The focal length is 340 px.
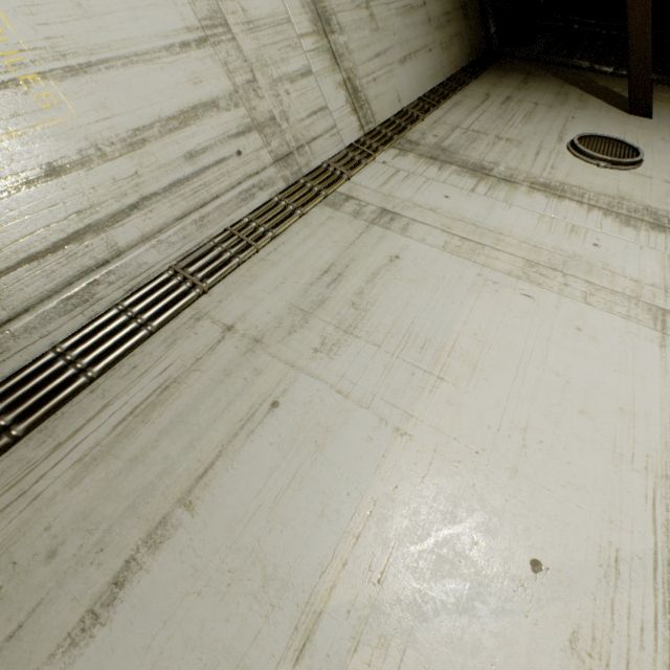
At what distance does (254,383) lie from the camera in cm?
192

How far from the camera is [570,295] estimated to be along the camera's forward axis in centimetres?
250

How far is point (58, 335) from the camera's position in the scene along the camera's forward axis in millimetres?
1969

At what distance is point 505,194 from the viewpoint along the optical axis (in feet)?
11.2

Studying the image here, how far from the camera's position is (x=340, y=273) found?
2539mm

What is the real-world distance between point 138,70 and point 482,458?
3.25 m

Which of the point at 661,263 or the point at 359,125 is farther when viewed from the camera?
the point at 359,125

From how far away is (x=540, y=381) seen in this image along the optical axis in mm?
2012

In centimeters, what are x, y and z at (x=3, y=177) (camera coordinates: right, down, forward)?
(-179, -85, 181)

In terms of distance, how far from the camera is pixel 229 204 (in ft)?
9.08

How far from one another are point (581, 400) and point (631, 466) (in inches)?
15.1

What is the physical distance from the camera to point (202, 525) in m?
1.47

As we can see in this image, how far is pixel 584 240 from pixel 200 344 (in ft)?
10.8

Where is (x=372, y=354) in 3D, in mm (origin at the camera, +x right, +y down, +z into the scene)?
(231, 120, 2082)

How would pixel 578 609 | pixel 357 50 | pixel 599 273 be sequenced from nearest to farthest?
pixel 578 609
pixel 599 273
pixel 357 50

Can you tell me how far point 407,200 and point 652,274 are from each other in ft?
6.89

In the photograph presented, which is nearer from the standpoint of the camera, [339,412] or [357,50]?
[339,412]

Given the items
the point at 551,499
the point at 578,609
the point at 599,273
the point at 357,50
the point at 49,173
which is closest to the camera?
the point at 578,609

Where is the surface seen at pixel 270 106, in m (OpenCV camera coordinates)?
(-0.59, -2.10, 3.07)

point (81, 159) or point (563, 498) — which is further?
point (81, 159)

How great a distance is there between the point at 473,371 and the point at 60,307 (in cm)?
250

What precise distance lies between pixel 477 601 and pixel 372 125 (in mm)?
4645

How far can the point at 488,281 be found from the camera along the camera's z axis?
2562mm
